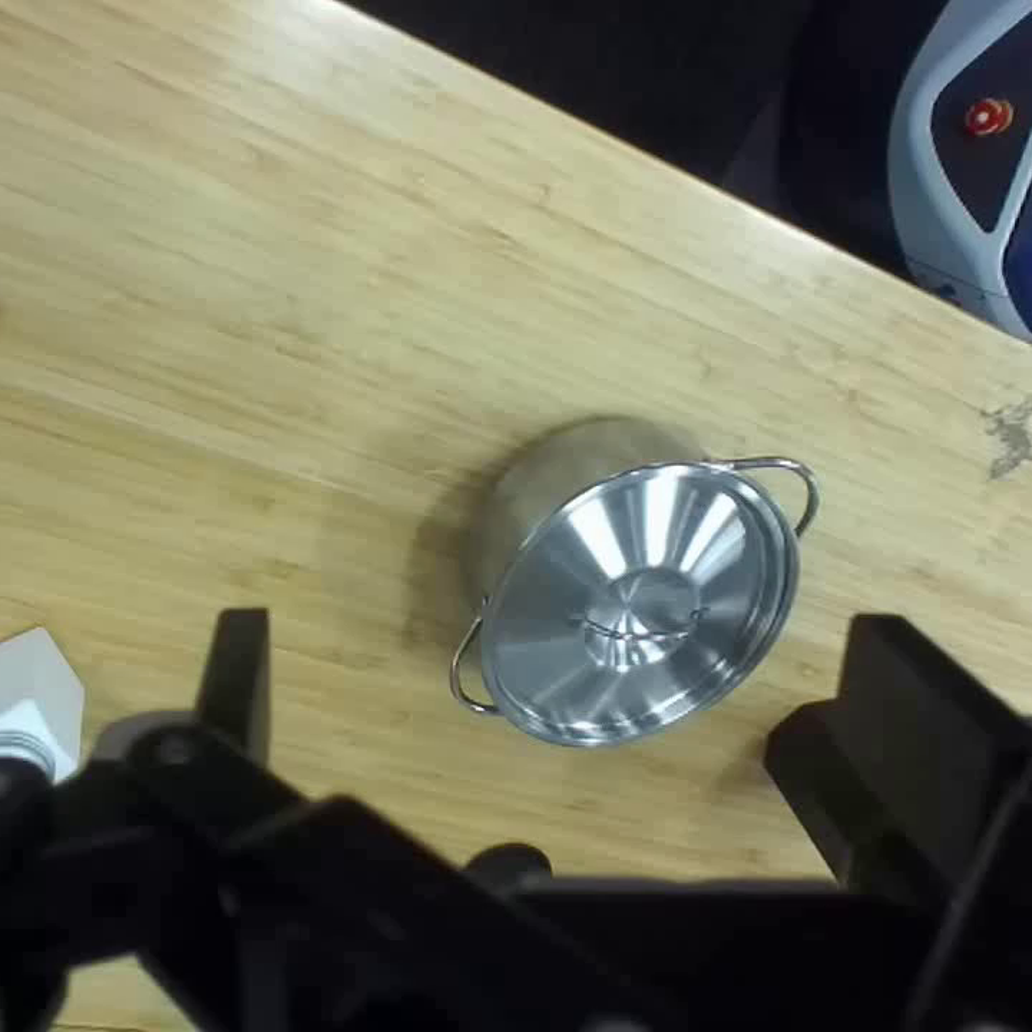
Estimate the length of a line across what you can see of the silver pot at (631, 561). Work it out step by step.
Real span ≈ 12.2 cm
Edges: (468, 548), (780, 628)
Apparent span = √((780 - 468)² + (628 - 548)²) = 322 px
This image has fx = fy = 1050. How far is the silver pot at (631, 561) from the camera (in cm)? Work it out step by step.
Depth = focal length × real span / apparent span = 1050 × 12.2 / 322 = 39.8 cm
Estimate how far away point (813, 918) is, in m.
0.093
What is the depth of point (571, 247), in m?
0.376
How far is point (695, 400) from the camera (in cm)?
41.7
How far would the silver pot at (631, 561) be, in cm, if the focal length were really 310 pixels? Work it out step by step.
Depth = focal length × real span / apparent span = 310 × 12.2 / 322 = 11.7 cm
